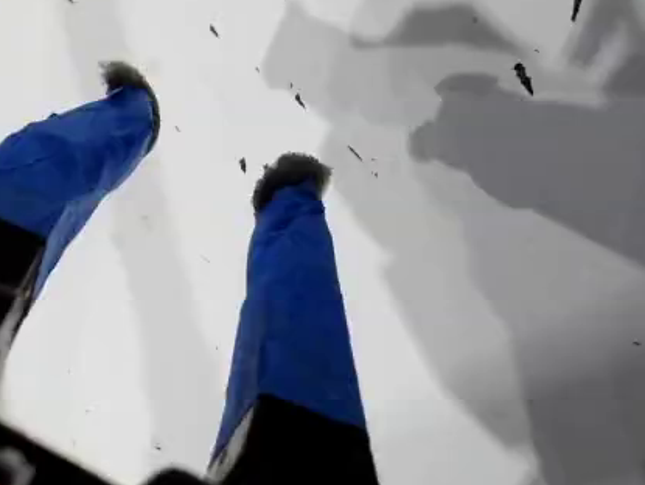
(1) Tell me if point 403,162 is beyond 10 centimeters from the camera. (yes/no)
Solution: yes
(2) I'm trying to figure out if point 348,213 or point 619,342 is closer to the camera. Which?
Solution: point 619,342
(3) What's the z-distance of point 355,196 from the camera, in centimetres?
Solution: around 14.5 centimeters
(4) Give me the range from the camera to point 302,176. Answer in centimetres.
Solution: around 15.0 centimeters
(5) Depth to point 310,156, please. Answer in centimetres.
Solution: around 14.7 centimeters
